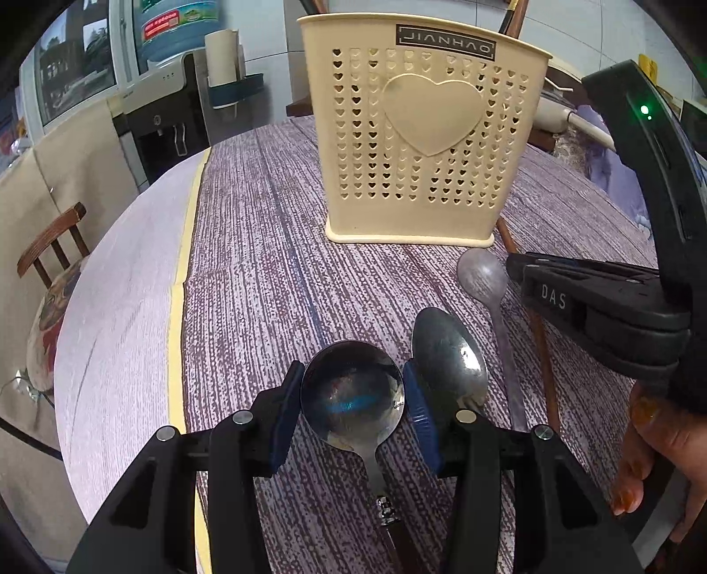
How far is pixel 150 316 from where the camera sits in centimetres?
15.3

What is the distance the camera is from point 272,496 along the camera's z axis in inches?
3.55

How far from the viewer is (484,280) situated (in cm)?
15.2

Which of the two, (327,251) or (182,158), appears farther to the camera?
(182,158)

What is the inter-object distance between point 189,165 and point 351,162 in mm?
341

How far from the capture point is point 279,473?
0.098 metres

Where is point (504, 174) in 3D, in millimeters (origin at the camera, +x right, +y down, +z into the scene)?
(97, -79, 142)

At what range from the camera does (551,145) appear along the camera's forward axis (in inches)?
20.40

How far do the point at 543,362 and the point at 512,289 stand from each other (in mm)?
56

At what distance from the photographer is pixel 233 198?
9.75 inches

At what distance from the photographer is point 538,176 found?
0.294 meters

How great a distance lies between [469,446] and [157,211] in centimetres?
35.2

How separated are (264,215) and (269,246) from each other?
4.7 centimetres

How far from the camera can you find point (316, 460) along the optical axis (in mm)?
103

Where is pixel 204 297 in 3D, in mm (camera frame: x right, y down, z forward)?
(-101, 1, 163)

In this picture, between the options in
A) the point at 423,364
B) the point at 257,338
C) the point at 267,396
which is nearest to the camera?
the point at 267,396

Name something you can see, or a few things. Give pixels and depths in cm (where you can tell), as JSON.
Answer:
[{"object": "oval metal spoon", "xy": [450, 353], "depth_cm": 11.5}, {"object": "wooden chair", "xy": [48, 243]}, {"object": "dull grey spoon", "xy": [479, 277], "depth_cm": 15.3}, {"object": "water dispenser", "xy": [168, 110]}, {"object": "round-bowled metal spoon", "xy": [353, 397], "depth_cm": 10.2}, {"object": "cream heart-pierced utensil holder", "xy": [423, 132], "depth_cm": 12.6}]

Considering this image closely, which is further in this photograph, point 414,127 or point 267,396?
point 414,127
